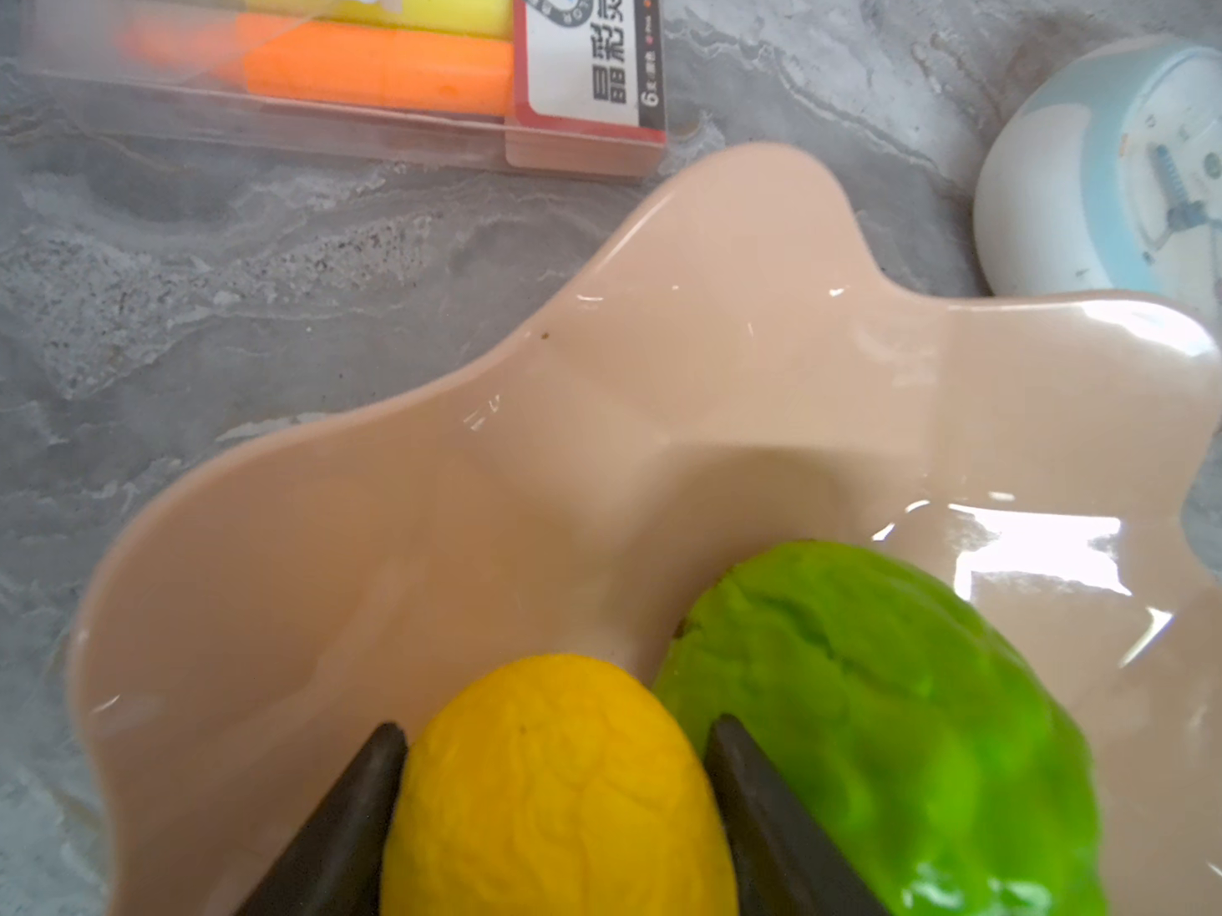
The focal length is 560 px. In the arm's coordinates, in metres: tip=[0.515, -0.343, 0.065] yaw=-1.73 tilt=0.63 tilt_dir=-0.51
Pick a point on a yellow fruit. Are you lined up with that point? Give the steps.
Yellow fruit: at (548, 797)
Going straight down, the gripper lands at: (550, 756)
Offset right in the picture ≈ -0.006 m
Offset up in the picture ≈ 0.005 m (measured parallel to the ground, though from here the point appears below the landing spot)
Picture right, in the arm's axes = (cos(yaw), sin(yaw)) = (cos(-1.73), sin(-1.73)) = (-0.159, -0.987)
Picture up, in the arm's axes = (-sin(yaw), cos(yaw)) = (0.987, -0.159)
Move = offset right · picture right + offset up · picture up = -0.006 · (-0.159, -0.987) + 0.005 · (0.987, -0.159) = (0.006, 0.005) m
Goal = tip + move = (0.515, -0.343) + (0.006, 0.005) = (0.521, -0.338) m
Length of the move = √(0.006² + 0.005²) = 0.008 m
Lined up (within 0.02 m)? 0.008 < 0.02, so yes
